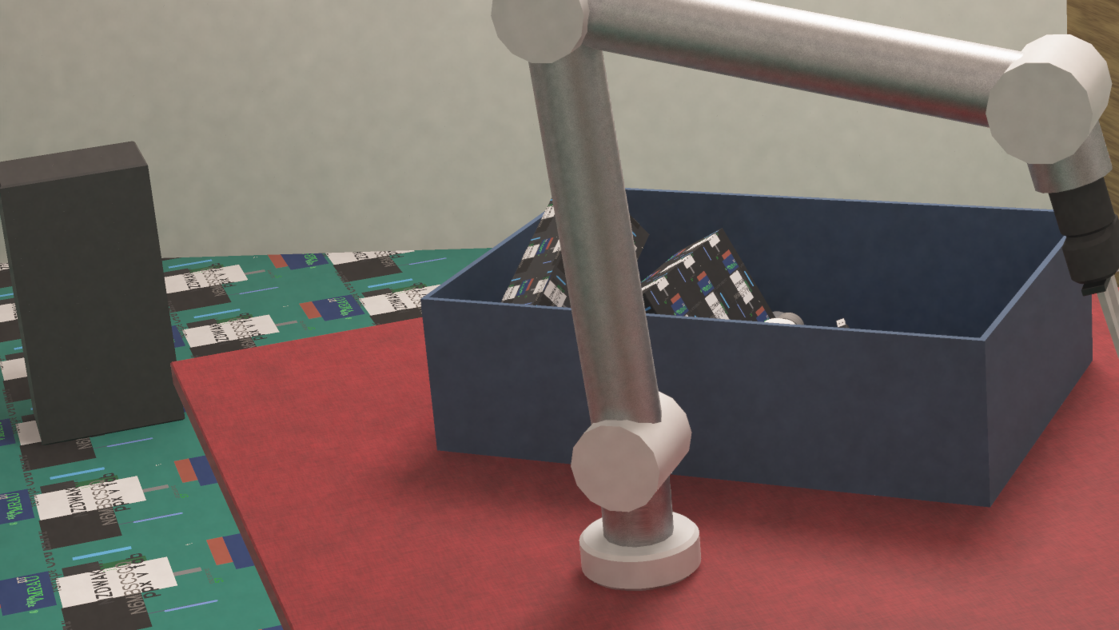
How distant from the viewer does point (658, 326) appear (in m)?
2.504

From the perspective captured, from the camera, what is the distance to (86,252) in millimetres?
4682

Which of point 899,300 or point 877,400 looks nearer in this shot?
point 877,400

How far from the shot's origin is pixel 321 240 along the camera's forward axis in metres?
5.747

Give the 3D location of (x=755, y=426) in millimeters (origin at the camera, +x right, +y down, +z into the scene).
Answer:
(194, 110, 2495)

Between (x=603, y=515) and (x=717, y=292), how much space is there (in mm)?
421

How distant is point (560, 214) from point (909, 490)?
47.6 centimetres

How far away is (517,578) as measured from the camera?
7.733 ft

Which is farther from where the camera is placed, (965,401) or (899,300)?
(899,300)

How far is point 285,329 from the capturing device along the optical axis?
17.323 feet

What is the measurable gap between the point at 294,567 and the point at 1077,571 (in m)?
0.736

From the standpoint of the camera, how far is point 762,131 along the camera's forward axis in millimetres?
5489

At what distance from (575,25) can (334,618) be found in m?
0.592

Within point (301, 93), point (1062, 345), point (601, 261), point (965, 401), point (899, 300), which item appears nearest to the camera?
point (601, 261)

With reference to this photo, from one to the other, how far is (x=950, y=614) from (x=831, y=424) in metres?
0.301

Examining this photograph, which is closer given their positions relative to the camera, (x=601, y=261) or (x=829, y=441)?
(x=601, y=261)

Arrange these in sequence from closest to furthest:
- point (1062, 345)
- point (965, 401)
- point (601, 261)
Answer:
point (601, 261)
point (965, 401)
point (1062, 345)

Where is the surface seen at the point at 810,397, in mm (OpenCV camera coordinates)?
(244, 81, 2458)

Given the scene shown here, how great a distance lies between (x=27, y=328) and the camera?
4.693 m

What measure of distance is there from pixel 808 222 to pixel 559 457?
1.440 ft

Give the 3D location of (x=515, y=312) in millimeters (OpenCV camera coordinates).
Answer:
(-44, -3, 2569)

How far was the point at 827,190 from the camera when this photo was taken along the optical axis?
5.510 metres

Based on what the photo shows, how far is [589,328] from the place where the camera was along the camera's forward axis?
2.255 metres
